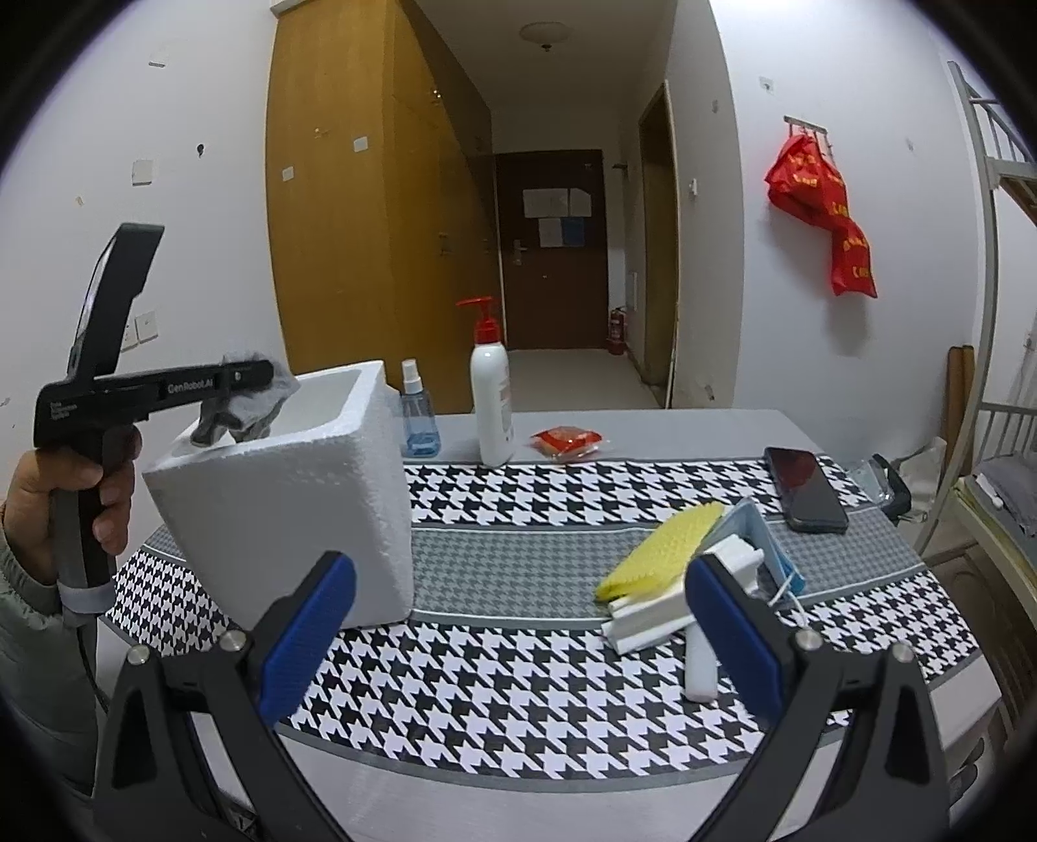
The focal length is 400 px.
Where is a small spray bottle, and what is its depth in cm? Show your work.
Position in the image: (419, 419)
Endpoints: (414, 360), (424, 456)
Size in the image = √((424 - 414)² + (456 - 360)²) = 97 px
Actual size ≈ 13.0 cm
Distance = focal length × actual size / size in the image = 400 × 13.0 / 97 = 53.6 cm
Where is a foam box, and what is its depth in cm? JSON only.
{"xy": [253, 513], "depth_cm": 21.0}
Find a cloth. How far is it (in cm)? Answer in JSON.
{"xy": [246, 413], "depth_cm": 21.4}
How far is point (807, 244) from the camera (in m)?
1.02
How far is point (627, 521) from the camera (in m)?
0.38
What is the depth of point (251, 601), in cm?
23.7
